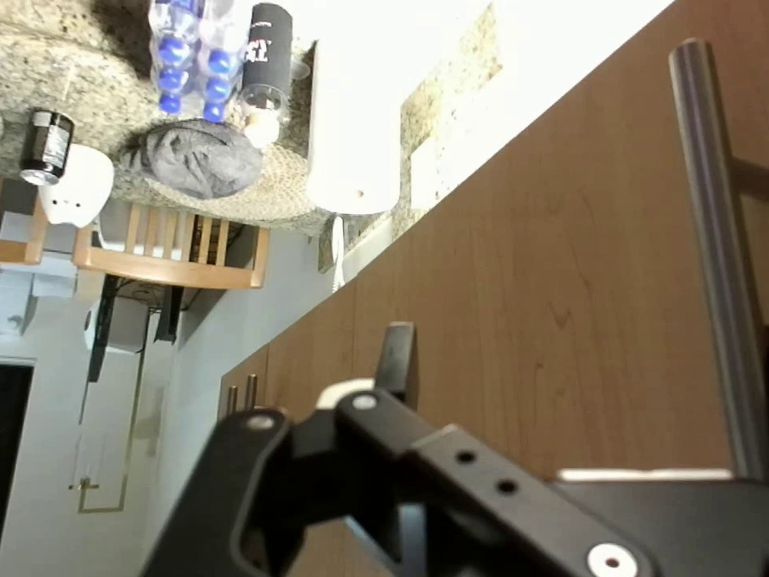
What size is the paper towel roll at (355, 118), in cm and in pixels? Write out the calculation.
True size: about 29.5 cm
Edge pixels: (352, 213), (359, 43)
Size in pixels = sqrt((359 - 352)^2 + (213 - 43)^2) = 170 px
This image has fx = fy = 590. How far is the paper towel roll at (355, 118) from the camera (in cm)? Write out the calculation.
Distance = focal length * true size / size in pixels = 590 * 29.5 / 170 = 102.4 cm
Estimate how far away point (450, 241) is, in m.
0.371
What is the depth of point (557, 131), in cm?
29.8
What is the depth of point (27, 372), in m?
3.598
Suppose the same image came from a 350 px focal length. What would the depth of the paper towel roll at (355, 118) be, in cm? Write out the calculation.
Distance = focal length * true size / size in pixels = 350 * 29.5 / 170 = 60.7 cm
